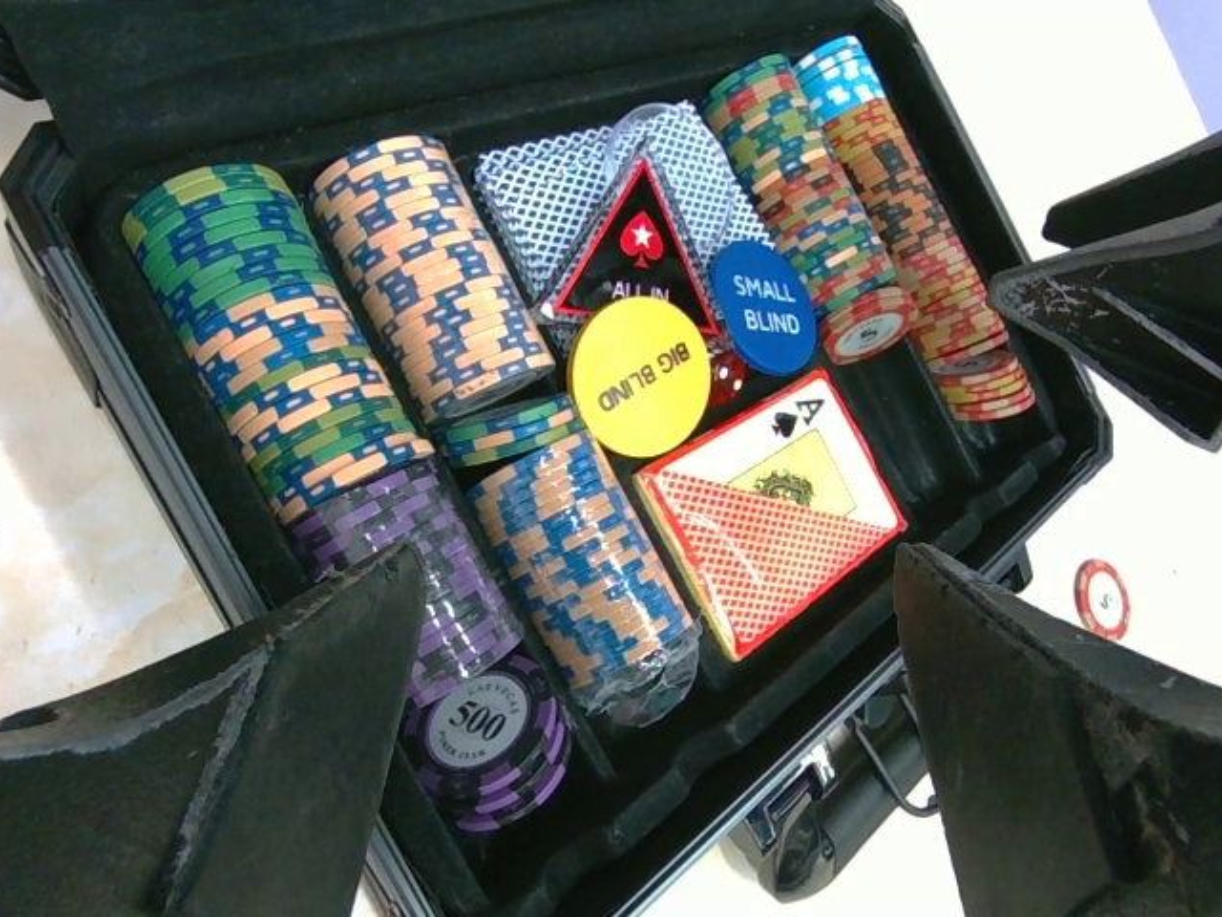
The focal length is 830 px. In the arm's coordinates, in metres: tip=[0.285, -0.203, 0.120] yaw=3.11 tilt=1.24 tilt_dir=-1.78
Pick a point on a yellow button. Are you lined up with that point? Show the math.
Yellow button: at (640, 362)
Where the gripper would land, going straight down: (520, 616)
Error right in the picture ≈ 0.031 m
Error up in the picture ≈ 0.077 m
Picture right, in the arm's axes = (cos(yaw), sin(yaw)) = (cos(3.11), sin(3.11)) = (-1.000, 0.032)
Picture up, in the arm's axes = (-sin(yaw), cos(yaw)) = (-0.032, -1.000)
Move = error right * picture right + error up * picture up = 0.031 * (-1.000, 0.032) + 0.077 * (-0.032, -1.000) = (-0.033, -0.076) m
New position = tip + move = (0.285, -0.203) + (-0.033, -0.076) = (0.252, -0.279) m
Length of the move = sqrt((-0.033)^2 + (-0.076)^2) = 0.083 m
Lined up (within 0.02 m)? 0.083 >= 0.02, so no
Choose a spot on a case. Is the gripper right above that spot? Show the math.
Case: at (186, 85)
Where the gripper would land, going straight down: (520, 616)
Error right in the picture ≈ -0.093 m
Error up in the picture ≈ 0.103 m
Picture right, in the arm's axes = (cos(yaw), sin(yaw)) = (cos(3.11), sin(3.11)) = (-1.000, 0.032)
Picture up, in the arm's axes = (-sin(yaw), cos(yaw)) = (-0.032, -1.000)
Move = error right * picture right + error up * picture up = -0.093 * (-1.000, 0.032) + 0.103 * (-0.032, -1.000) = (0.090, -0.106) m
New position = tip + move = (0.285, -0.203) + (0.090, -0.106) = (0.375, -0.309) m
Length of the move = sqrt(0.090^2 + (-0.106)^2) = 0.139 m
Lined up (within 0.02 m)? 0.139 >= 0.02, so no
